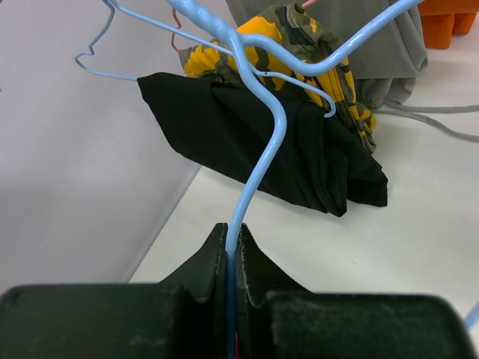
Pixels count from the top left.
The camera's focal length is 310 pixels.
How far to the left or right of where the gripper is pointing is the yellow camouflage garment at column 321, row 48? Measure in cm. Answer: 8.4 centimetres to the right
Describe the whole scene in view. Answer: Several pieces of fabric, including a black one, a camouflage-patterned one and a grey one, lie on or near a white surface. Light blue hangers cross the view, with one running down towards the dark gripper at the bottom. An orange object is partly visible in the top right corner.
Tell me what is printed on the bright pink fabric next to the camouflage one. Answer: There is no bright pink fabric there; the pieces beside the camouflage one are black and grey, with no print visible.
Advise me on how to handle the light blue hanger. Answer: Grip it firmly by its thin blue stem and move it slowly so it doesn't snag the nearby fabric.
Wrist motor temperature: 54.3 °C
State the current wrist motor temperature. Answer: 54.3 °C
